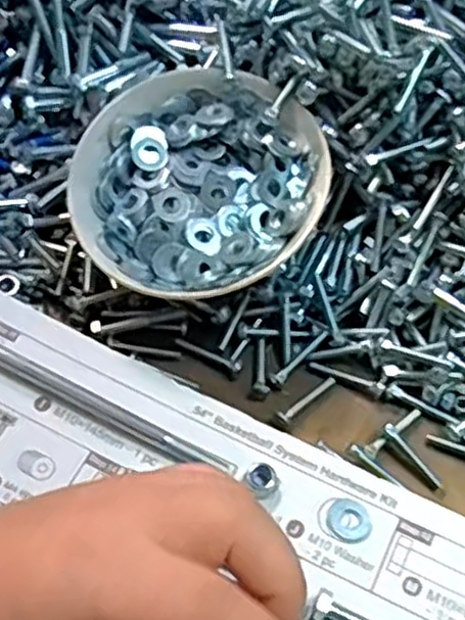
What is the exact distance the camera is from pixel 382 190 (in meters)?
0.42

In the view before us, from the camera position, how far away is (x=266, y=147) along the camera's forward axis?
424 mm

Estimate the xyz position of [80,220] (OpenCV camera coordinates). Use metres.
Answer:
(-0.081, -0.047, 0.398)

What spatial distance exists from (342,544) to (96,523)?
0.606ft

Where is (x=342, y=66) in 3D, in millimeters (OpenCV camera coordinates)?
(59, -130, 414)

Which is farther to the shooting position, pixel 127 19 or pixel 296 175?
pixel 127 19

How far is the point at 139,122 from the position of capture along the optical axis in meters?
0.43

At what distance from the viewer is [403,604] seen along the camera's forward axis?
1.101 feet

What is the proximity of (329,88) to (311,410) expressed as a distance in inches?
7.00

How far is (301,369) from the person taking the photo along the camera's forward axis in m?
0.42

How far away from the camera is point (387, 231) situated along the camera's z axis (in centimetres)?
42.4

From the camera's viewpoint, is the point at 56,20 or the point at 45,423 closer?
the point at 45,423

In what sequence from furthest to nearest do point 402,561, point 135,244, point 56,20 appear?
point 56,20 > point 135,244 > point 402,561

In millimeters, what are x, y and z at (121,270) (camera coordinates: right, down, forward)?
(-59, -21, 395)

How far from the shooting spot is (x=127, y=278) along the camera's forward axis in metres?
0.39

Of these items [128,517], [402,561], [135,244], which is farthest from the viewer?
[135,244]

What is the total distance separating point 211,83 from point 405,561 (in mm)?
278

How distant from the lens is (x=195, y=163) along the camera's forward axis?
426 millimetres

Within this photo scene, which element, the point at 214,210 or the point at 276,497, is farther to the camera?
the point at 214,210

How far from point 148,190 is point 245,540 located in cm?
26.1

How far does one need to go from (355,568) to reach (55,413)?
169 millimetres

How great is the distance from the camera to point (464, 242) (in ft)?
1.35

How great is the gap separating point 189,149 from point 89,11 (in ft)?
0.38
